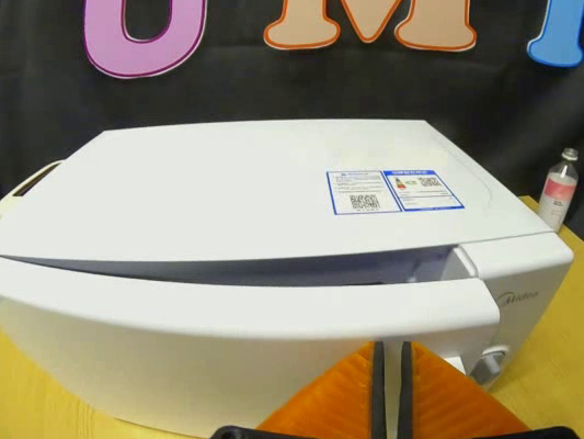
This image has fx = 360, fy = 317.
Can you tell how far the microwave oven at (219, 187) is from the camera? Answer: Roughly 228 mm
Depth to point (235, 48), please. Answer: Roughly 496 mm
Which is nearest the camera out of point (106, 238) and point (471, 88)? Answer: Point (106, 238)
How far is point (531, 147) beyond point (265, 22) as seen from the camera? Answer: Roughly 89 mm
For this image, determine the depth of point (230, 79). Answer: Roughly 527 mm
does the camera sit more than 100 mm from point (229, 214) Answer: Yes
